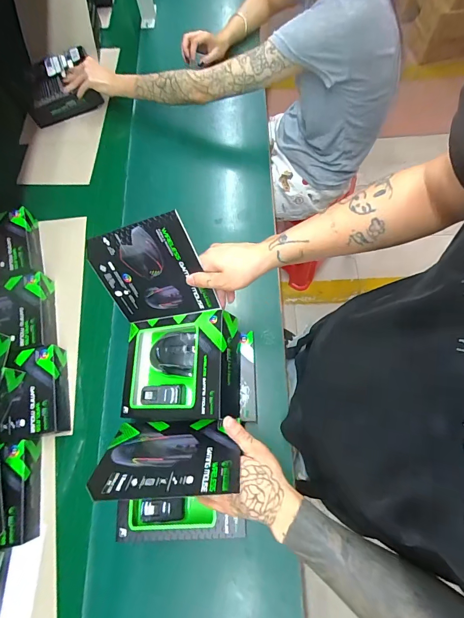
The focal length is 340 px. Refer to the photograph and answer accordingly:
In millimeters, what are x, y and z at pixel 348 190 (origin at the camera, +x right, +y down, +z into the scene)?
(352, -360, 1025)

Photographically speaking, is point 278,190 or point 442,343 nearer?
point 442,343

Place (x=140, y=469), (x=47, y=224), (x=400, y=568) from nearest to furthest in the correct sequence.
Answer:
1. (x=400, y=568)
2. (x=140, y=469)
3. (x=47, y=224)

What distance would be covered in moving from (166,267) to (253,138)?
52.8cm

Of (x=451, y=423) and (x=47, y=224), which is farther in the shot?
(x=47, y=224)

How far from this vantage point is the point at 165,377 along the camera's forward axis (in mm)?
558

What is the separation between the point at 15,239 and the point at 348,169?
32.75 inches

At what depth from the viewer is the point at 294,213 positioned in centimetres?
105.5

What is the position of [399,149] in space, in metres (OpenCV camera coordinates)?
(0.807, -0.766, 1.624)

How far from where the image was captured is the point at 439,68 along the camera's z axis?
5.885ft

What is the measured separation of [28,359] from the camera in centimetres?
61.8

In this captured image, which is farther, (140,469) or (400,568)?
(140,469)

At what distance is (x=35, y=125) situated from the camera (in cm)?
83.4

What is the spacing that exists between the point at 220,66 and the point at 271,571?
936 millimetres

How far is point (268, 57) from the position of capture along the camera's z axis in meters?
0.665

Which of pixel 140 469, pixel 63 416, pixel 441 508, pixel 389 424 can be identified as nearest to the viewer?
pixel 441 508

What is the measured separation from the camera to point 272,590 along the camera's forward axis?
0.528m

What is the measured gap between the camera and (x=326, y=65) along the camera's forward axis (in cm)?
67.5

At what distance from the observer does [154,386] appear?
0.541 m

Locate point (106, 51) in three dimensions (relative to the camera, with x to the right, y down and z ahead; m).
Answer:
(-0.345, -0.711, 0.931)

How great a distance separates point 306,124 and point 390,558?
0.862 meters

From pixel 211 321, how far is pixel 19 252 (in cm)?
46.2

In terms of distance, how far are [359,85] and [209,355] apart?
675mm
